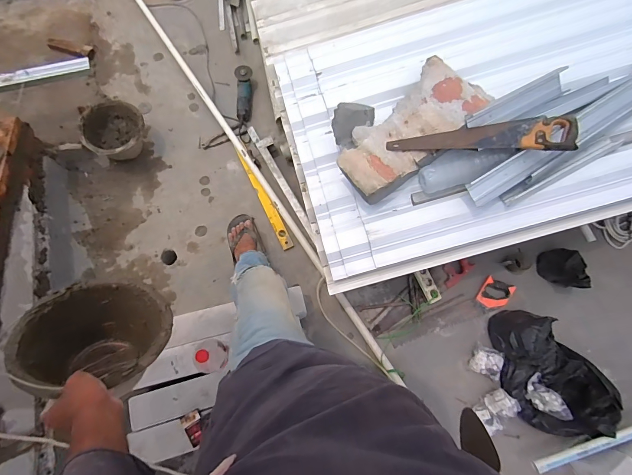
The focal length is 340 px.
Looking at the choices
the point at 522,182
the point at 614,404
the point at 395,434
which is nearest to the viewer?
the point at 395,434

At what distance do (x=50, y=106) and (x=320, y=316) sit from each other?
1530 mm

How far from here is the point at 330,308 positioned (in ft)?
4.480

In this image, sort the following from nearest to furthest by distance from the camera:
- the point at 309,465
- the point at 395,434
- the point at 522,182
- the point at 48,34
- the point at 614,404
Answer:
the point at 309,465 → the point at 395,434 → the point at 522,182 → the point at 614,404 → the point at 48,34

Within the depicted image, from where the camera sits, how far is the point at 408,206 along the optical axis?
3.547ft

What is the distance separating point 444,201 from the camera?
1042mm

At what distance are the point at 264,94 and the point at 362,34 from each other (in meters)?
0.586

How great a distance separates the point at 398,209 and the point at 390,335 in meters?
0.547

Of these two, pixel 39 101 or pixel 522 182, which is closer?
pixel 522 182

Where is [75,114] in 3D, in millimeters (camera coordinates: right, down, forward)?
(-1098, -560, 1566)

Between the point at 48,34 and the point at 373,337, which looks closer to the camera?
the point at 373,337

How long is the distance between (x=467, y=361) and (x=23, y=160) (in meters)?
1.803

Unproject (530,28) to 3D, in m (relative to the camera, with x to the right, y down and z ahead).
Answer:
(0.728, -0.706, 1.162)

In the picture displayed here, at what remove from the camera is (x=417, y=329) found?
134.9 centimetres

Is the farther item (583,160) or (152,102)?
(152,102)

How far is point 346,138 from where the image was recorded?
3.611 ft

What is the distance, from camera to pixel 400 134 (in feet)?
3.477

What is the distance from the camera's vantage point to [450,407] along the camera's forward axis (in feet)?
4.091

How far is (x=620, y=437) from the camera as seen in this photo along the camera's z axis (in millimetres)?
1075

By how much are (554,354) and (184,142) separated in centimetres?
172.5

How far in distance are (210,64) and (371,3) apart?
820mm

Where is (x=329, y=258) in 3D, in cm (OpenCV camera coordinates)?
(4.2, 6.7, 108.8)

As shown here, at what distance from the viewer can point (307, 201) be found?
120.1 cm
